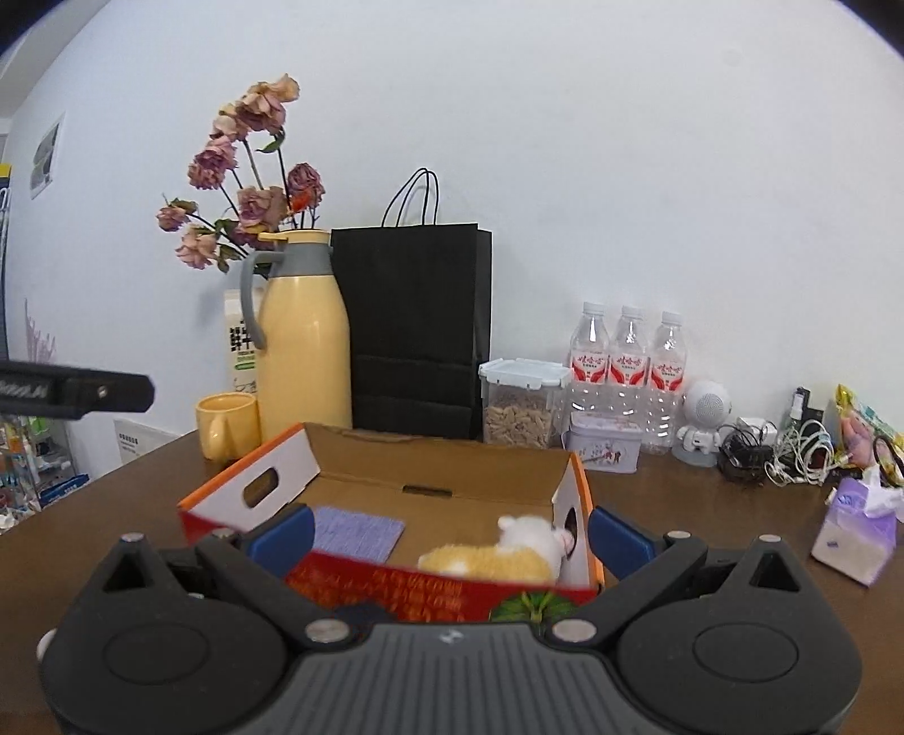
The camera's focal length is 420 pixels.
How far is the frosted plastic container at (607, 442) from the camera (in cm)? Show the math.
Physical size: about 7.8 cm
Edge pixels: (599, 470), (608, 415)
Size in the image = sqrt((608 - 599)^2 + (470 - 415)^2) = 56 px
Distance = focal length * physical size / size in the image = 420 * 7.8 / 56 = 58.5 cm
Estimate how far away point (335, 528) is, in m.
0.40
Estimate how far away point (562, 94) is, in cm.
54.4
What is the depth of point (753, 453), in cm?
53.8
